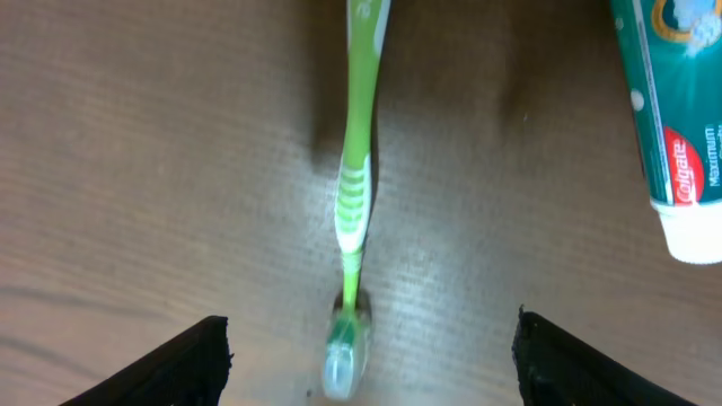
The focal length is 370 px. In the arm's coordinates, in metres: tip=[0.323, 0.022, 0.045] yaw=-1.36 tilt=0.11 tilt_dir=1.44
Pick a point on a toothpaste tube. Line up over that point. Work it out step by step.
Toothpaste tube: pixel (668, 28)
Spot straight below the gripper: (377, 228)
Error right in the picture ≈ 0.074 m
Error up in the picture ≈ 0.074 m
Picture right, in the arm's axes = (cos(yaw), sin(yaw)) = (cos(-1.36), sin(-1.36)) = (0.209, -0.978)
Picture up, in the arm's axes = (-sin(yaw), cos(yaw)) = (0.978, 0.209)
Move = error right × picture right + error up × picture up = 0.074 × (0.209, -0.978) + 0.074 × (0.978, 0.209) = (0.088, -0.057) m
Target = tip + move = (0.323, 0.022) + (0.088, -0.057) = (0.411, -0.035) m
Length of the move = √(0.088² + (-0.057)²) = 0.105 m
Lined up already (within 0.02 m)? 0.105 ≥ 0.02, so no
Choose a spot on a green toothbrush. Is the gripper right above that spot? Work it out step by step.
Green toothbrush: pixel (350, 362)
Spot straight below the gripper: (377, 228)
Error right in the picture ≈ -0.010 m
Error up in the picture ≈ -0.059 m
Picture right, in the arm's axes = (cos(yaw), sin(yaw)) = (cos(-1.36), sin(-1.36)) = (0.209, -0.978)
Picture up, in the arm's axes = (-sin(yaw), cos(yaw)) = (0.978, 0.209)
Move = error right × picture right + error up × picture up = -0.010 × (0.209, -0.978) + (-0.059) × (0.978, 0.209) = (-0.060, -0.003) m
Target = tip + move = (0.323, 0.022) + (-0.060, -0.003) = (0.263, 0.019) m
Length of the move = √((-0.060)² + (-0.003)²) = 0.060 m
Lined up (within 0.02 m)? 0.060 ≥ 0.02, so no
